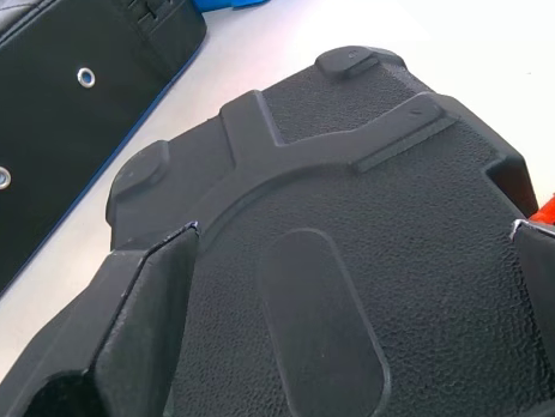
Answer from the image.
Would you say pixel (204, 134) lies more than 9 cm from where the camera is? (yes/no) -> Yes
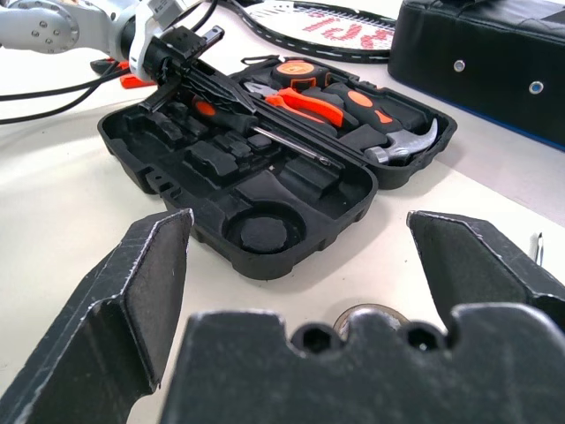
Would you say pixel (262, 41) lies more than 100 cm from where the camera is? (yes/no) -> No
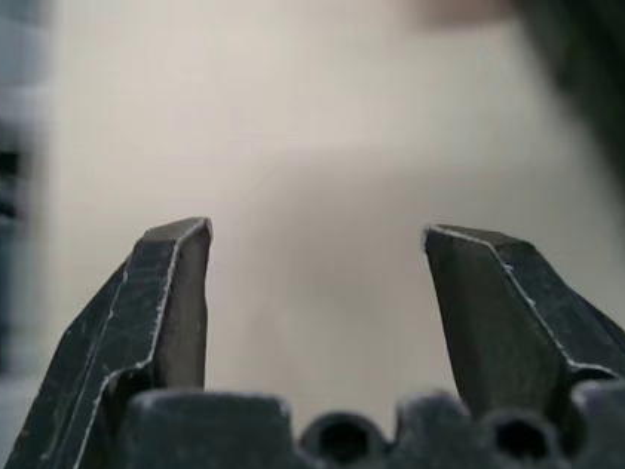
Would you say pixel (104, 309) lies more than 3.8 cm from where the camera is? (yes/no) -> Yes
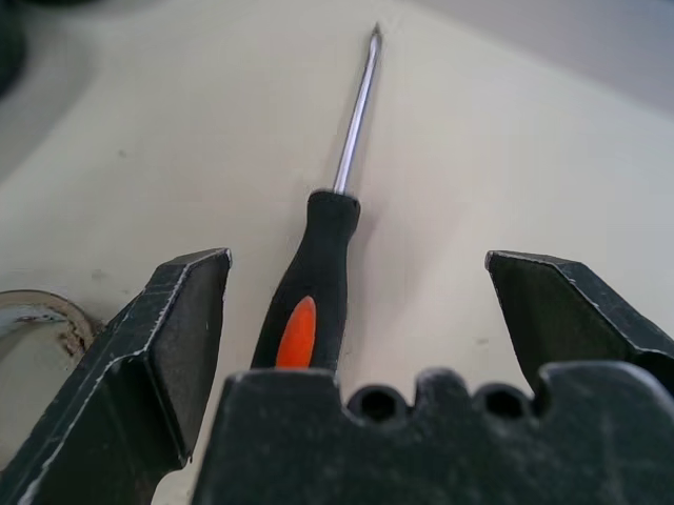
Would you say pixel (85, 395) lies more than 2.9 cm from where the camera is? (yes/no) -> Yes
